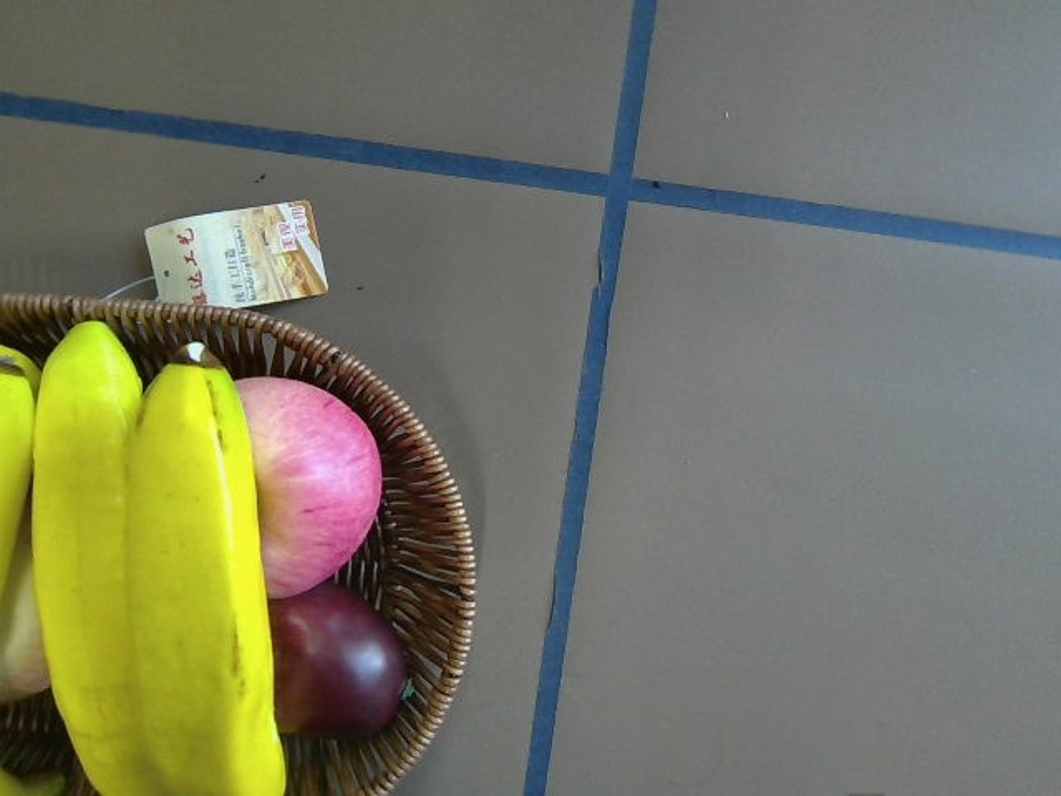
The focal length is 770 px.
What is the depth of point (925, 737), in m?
0.363
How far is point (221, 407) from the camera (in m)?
0.242
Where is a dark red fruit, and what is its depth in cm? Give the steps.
Pixel: (332, 664)
Endpoints: (335, 585), (344, 736)
Apparent span = √((344 - 335)² + (736 - 585)²) = 151 px
Physical span ≈ 5.8 cm
Distance from the camera = focal length × physical span / apparent span = 770 × 5.8 / 151 = 29.6 cm
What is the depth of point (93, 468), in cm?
26.8
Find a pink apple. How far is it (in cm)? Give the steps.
Pixel: (309, 483)
Endpoints: (303, 384), (331, 574)
Apparent span = √((331 - 303)² + (574 - 384)²) = 192 px
Physical span ≈ 7.2 cm
Distance from the camera = focal length × physical span / apparent span = 770 × 7.2 / 192 = 28.9 cm
